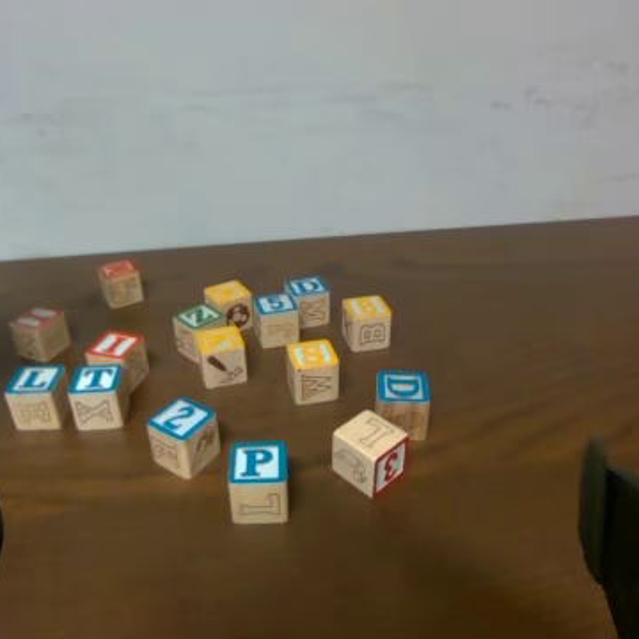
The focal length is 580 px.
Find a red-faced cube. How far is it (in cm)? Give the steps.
Pixel: (119, 348)
Endpoints: (102, 340), (148, 373)
Apparent size = sqrt((148 - 102)^2 + (373 - 340)^2) = 57 px
True size ≈ 4.0 cm
Depth = focal length * true size / apparent size = 580 * 4.0 / 57 = 40.7 cm
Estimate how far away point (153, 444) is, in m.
0.336
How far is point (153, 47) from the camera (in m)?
0.524
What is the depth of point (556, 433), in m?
0.355
